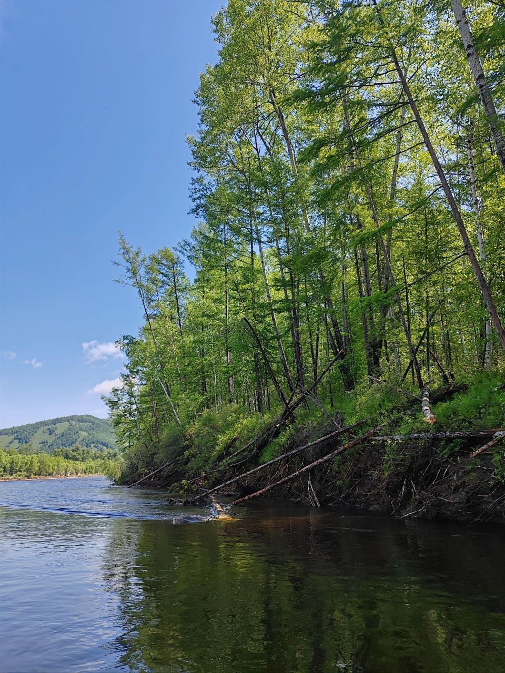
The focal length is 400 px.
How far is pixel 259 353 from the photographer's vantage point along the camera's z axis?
2017cm

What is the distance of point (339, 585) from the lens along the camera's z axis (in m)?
4.74

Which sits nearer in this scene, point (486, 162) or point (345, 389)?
point (486, 162)

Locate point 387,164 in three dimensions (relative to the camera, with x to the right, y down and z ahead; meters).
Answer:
(5.13, -6.55, 15.16)

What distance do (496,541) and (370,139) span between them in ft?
30.4

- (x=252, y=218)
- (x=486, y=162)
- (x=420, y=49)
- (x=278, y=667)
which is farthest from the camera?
(x=252, y=218)

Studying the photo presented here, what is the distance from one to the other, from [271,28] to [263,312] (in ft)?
38.8

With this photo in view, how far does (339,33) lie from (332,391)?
13054 mm

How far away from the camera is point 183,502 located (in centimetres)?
1430

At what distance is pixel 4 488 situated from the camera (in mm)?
45469

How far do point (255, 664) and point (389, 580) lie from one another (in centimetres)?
249

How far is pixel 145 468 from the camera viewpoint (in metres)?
31.4

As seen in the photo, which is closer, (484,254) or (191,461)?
(484,254)

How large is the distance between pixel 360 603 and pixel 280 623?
0.92 metres

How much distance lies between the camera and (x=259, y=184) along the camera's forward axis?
1661 centimetres

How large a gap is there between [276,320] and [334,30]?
14253mm

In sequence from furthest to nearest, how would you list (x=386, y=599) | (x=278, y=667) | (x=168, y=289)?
1. (x=168, y=289)
2. (x=386, y=599)
3. (x=278, y=667)

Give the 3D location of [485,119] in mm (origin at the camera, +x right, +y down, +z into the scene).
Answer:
(4346, -4052, 7430)

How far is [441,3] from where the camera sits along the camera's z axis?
857 centimetres

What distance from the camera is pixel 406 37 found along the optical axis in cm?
870

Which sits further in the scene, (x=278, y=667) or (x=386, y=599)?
(x=386, y=599)

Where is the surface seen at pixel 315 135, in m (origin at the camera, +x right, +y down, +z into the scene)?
(2.69, -8.55, 16.95)

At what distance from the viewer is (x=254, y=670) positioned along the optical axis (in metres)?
2.97
